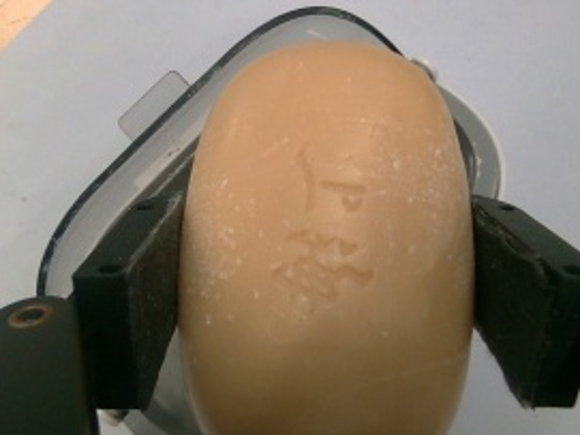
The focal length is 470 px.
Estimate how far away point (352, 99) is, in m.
0.091
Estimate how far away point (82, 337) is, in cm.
7.1
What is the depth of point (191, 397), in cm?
9.3
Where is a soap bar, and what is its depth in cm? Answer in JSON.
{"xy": [326, 294], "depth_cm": 8.0}
